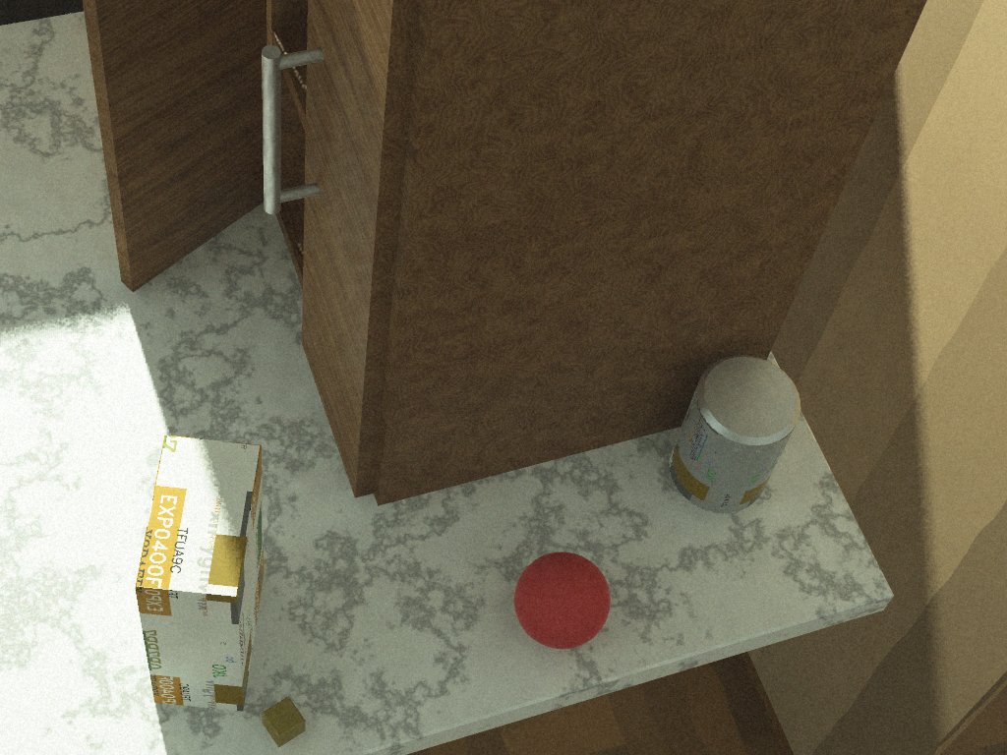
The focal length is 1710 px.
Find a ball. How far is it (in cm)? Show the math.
Location: (562, 600)
Edges: (528, 566), (596, 634)
Size in the image = √((596 - 528)² + (634 - 566)²) = 96 px
Real size ≈ 6.5 cm
Depth = focal length · real size / size in the image = 1710 · 6.5 / 96 = 115.8 cm
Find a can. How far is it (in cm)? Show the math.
Location: (734, 433)
Edges: (685, 415), (781, 453)
Size in the image = √((781 - 685)² + (453 - 415)²) = 103 px
Real size ≈ 7.2 cm
Depth = focal length · real size / size in the image = 1710 · 7.2 / 103 = 119.5 cm
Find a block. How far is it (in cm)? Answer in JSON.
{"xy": [283, 722], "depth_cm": 112.3}
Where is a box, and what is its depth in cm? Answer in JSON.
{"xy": [203, 572], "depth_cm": 99.7}
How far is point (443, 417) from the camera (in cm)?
115.8
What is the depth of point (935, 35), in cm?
139.1
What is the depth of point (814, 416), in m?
1.771
